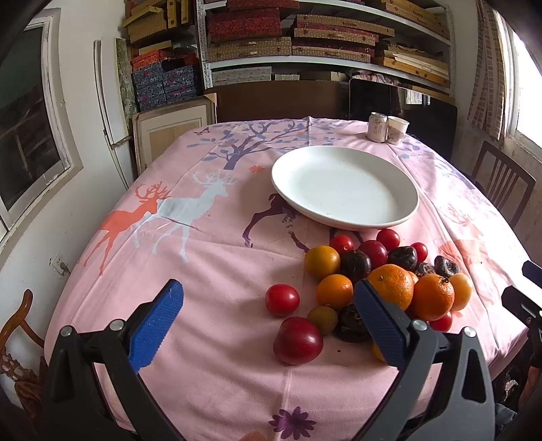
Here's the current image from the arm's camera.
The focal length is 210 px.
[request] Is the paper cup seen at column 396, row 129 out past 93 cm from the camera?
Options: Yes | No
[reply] No
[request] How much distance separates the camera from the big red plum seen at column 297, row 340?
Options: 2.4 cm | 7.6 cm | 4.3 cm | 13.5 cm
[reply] 13.5 cm
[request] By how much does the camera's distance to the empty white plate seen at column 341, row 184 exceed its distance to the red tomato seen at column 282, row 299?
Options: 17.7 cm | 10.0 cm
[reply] 17.7 cm
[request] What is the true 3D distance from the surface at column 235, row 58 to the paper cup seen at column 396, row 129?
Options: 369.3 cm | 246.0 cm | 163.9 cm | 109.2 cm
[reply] 109.2 cm
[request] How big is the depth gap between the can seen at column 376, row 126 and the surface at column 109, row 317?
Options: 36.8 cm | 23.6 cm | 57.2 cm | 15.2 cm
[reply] 36.8 cm
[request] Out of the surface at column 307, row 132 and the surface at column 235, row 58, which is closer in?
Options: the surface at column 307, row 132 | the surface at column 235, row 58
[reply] the surface at column 307, row 132
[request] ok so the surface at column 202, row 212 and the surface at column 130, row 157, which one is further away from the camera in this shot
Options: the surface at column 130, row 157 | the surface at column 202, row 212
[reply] the surface at column 130, row 157
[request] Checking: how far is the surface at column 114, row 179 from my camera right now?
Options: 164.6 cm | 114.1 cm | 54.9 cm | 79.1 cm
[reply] 114.1 cm
